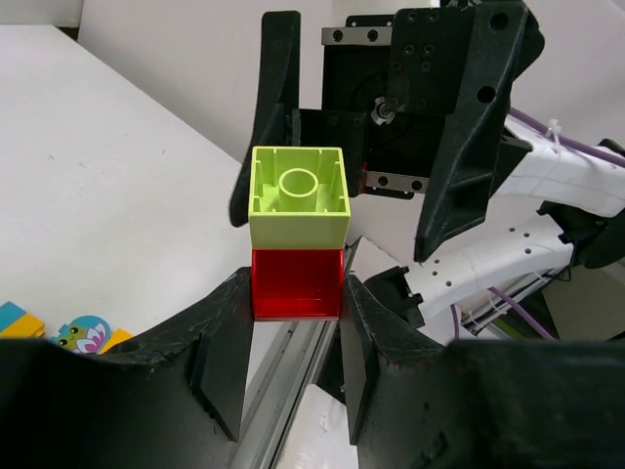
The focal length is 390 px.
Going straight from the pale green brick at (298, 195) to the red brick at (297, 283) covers 0.034 meters.
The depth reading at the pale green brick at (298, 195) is 0.124 meters.
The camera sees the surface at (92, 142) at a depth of 0.591 meters.
